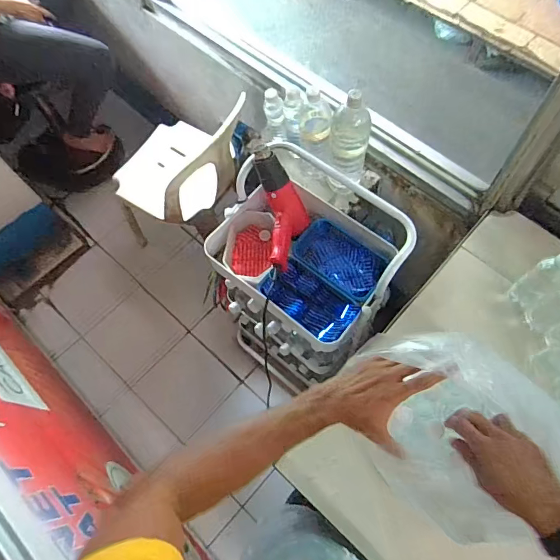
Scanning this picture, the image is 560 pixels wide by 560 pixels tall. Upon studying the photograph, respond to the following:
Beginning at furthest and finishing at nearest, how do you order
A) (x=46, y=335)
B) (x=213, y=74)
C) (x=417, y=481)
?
(x=46, y=335) → (x=213, y=74) → (x=417, y=481)

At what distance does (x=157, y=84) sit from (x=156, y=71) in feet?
0.190

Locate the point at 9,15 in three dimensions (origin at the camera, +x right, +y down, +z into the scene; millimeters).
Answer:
(-879, -862, 1473)

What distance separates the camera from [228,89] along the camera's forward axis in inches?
54.26

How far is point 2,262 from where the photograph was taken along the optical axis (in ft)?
5.517

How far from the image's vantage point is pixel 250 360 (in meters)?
1.578

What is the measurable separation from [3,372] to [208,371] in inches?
25.70

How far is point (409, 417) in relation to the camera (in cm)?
58.6

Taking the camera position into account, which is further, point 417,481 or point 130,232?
point 130,232

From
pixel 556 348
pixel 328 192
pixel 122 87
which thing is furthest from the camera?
pixel 122 87

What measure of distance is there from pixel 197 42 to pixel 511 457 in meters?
1.373

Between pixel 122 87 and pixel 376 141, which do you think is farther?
pixel 122 87

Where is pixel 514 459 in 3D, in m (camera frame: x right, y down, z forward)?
(0.278, 0.212, 0.458)

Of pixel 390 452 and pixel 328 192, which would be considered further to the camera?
pixel 328 192

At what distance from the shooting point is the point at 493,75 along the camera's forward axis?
2395mm

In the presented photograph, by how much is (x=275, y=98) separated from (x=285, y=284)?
45.4cm

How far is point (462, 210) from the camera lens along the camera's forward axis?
1017 mm

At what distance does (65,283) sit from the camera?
182.6 centimetres

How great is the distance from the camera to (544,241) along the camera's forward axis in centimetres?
79.6

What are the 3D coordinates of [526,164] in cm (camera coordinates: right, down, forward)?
(48.9, -22.8, 78.9)

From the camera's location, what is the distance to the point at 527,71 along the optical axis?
216.8cm

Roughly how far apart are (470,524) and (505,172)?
2.248 ft

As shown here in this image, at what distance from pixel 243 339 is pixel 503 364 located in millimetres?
990
